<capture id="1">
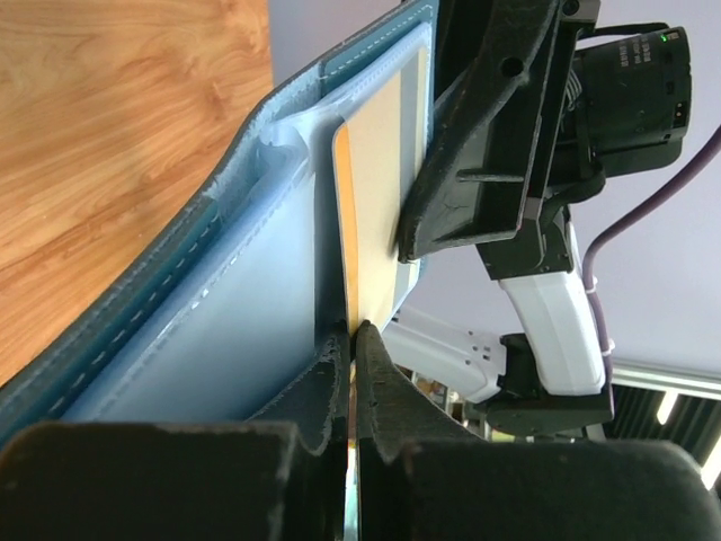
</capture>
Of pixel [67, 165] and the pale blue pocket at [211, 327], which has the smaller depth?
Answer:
the pale blue pocket at [211, 327]
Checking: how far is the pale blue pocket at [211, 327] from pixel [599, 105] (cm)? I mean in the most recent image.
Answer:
about 24.3 cm
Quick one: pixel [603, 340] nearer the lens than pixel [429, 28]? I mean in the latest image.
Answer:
no
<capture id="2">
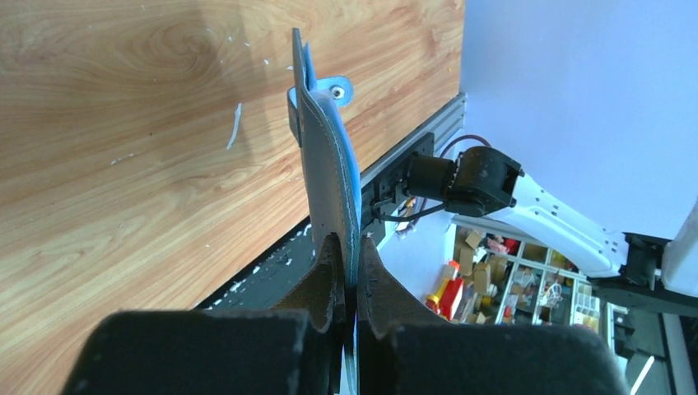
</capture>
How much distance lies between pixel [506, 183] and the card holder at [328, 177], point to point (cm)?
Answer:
about 39.8 cm
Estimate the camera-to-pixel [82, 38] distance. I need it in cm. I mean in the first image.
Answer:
about 33.0 cm
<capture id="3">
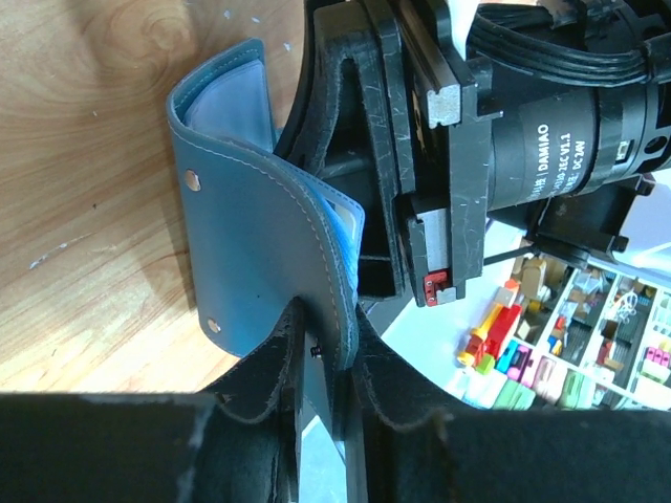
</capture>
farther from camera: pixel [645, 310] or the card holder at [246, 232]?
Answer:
pixel [645, 310]
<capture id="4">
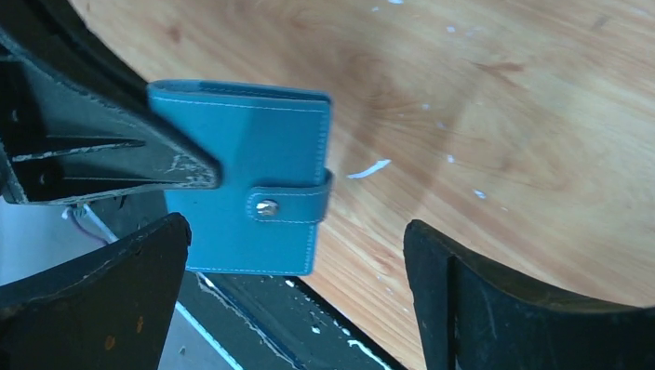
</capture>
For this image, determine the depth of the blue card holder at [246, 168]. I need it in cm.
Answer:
about 17.6 cm
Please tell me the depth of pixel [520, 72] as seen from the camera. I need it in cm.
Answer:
about 21.4 cm
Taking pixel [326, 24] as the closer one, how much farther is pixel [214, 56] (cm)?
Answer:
about 5.4 cm
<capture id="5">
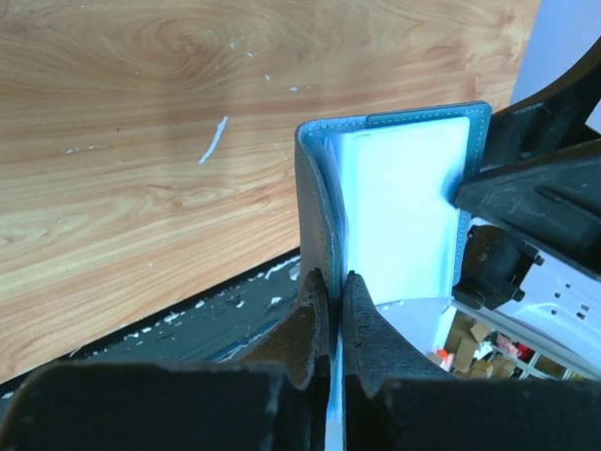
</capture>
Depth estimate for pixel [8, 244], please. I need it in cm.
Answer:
about 21.3 cm
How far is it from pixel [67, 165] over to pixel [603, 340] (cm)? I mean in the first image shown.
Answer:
about 44.6 cm
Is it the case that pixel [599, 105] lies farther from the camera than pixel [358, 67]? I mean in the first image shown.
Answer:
yes
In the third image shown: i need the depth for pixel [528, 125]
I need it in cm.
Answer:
about 11.7 cm
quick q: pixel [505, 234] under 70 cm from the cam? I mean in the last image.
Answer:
yes
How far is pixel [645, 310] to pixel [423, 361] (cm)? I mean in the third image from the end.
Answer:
about 468.0 cm
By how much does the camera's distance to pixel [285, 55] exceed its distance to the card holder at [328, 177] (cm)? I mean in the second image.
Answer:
about 15.0 cm
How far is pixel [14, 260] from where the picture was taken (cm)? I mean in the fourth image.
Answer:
about 61.0 cm
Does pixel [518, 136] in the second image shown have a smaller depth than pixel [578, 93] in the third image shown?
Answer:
no
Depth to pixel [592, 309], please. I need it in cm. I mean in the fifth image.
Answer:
about 42.0 cm
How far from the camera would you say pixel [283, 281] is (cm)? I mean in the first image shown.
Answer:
about 9.5 cm
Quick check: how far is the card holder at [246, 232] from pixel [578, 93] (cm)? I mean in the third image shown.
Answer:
about 9.8 cm
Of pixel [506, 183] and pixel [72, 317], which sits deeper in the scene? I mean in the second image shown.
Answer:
pixel [506, 183]
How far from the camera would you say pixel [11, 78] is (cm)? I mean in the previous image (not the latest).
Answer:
about 14.1 cm
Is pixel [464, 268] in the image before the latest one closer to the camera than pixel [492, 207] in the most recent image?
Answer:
yes
